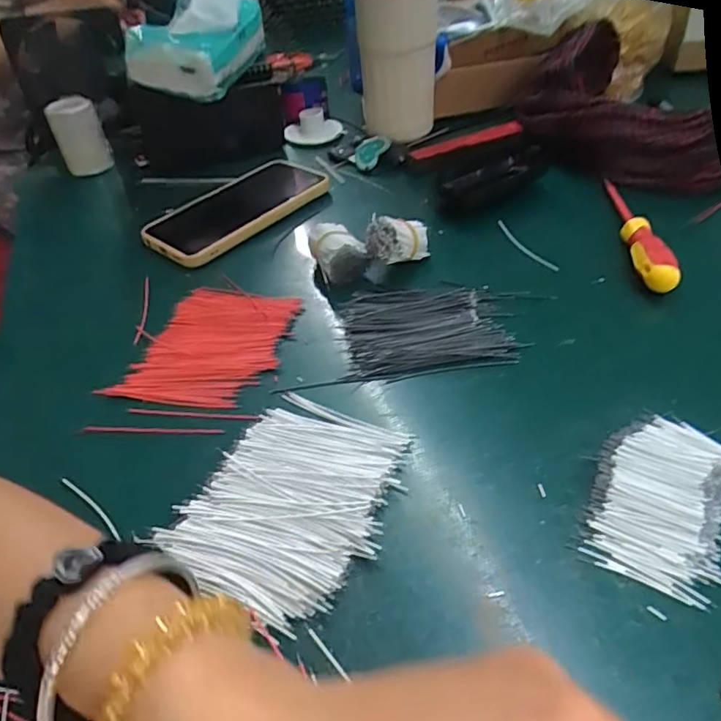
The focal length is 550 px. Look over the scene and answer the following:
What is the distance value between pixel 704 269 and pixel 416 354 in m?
0.247

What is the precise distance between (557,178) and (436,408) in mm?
300

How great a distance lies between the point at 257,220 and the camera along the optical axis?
46.8 cm

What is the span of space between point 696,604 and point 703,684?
0.106 feet

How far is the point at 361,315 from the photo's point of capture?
1.259ft

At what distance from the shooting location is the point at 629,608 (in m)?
0.235

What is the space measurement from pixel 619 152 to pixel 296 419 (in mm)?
400

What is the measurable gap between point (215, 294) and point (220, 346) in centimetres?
6.0

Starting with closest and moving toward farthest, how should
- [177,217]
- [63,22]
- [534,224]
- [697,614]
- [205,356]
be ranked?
1. [697,614]
2. [205,356]
3. [534,224]
4. [177,217]
5. [63,22]

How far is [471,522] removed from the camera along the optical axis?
0.270m

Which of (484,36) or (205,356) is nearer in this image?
(205,356)

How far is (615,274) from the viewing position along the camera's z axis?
0.413m

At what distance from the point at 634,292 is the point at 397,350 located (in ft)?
0.612

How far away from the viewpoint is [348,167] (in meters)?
0.561

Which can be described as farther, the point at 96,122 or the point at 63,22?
the point at 63,22

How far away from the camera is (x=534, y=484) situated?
0.929ft

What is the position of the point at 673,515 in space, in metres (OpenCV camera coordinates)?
(0.145, 0.072, 0.256)

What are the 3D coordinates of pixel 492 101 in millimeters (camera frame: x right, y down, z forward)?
(156, -307, 655)

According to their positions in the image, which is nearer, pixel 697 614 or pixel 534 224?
pixel 697 614

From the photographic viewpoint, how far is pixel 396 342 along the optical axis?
36.2 centimetres

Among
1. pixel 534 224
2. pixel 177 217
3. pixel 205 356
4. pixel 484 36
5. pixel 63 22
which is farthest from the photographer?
pixel 63 22

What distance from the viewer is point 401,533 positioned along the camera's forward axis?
10.51 inches

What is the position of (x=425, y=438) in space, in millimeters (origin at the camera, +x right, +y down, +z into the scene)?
(36, 44, 310)
